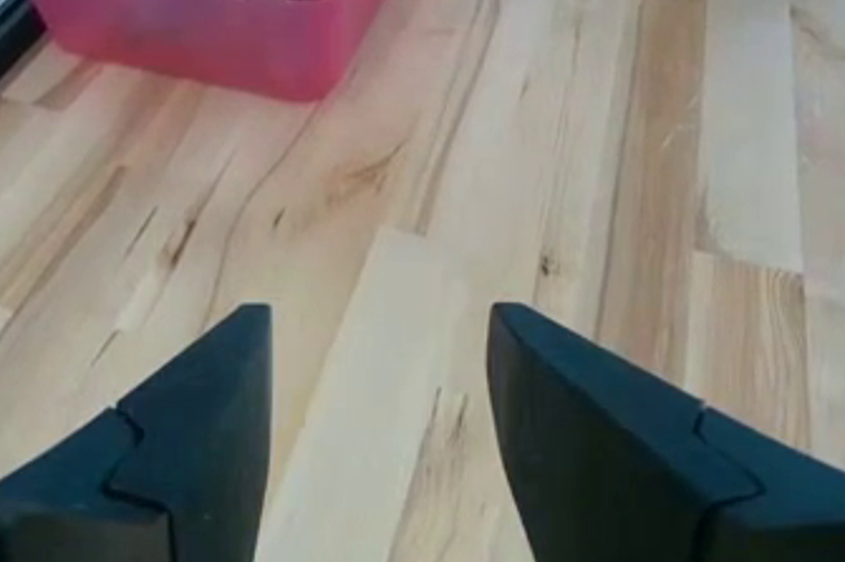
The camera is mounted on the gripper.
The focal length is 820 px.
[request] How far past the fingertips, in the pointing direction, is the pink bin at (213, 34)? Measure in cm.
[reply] 31.4 cm
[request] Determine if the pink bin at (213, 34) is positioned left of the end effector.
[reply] yes
